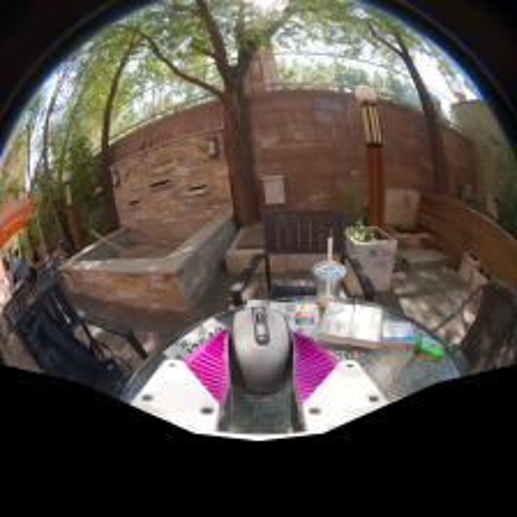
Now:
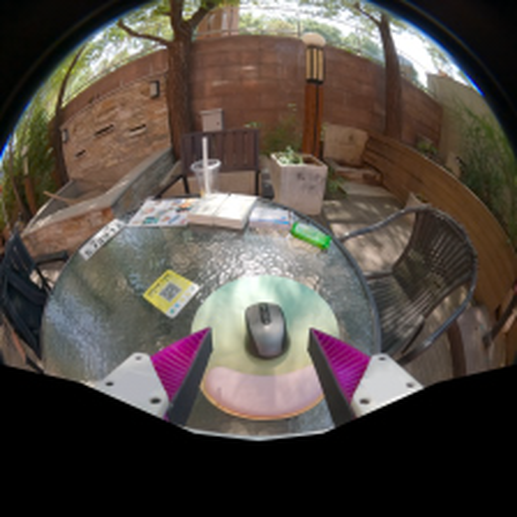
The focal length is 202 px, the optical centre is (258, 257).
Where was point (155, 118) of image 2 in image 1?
[216, 180]
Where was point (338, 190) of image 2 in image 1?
[401, 261]
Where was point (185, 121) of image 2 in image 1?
[247, 186]
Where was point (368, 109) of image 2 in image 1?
[417, 166]
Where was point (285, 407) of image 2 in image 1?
out of view
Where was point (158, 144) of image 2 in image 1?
[219, 208]
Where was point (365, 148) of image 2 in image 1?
[419, 210]
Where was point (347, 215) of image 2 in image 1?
[412, 288]
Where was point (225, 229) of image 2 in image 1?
[358, 349]
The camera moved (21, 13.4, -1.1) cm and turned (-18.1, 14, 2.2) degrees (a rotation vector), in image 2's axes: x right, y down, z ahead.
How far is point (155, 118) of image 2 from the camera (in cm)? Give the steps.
Same point in image 1: (216, 180)
Lens distortion: too large to triangulate
Depth by eye ≈ 222.4 cm
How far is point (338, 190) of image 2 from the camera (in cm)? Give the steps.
Same point in image 1: (401, 261)
Lens distortion: too large to triangulate
Depth by eye ≈ 242.6 cm
